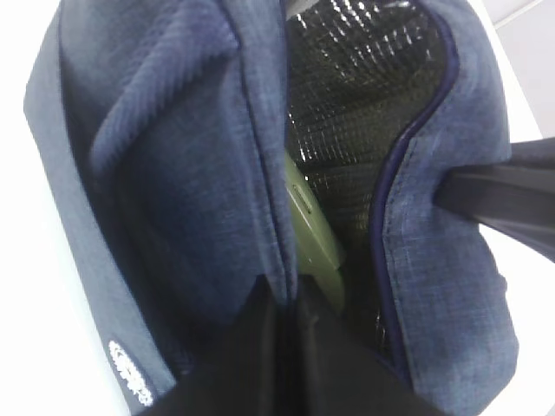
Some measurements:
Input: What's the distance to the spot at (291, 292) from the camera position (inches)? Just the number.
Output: 4.0
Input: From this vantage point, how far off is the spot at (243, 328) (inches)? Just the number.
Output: 3.5
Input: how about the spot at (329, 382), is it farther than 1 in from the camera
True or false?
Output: true
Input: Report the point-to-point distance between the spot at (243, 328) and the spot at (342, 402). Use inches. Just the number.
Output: 1.2
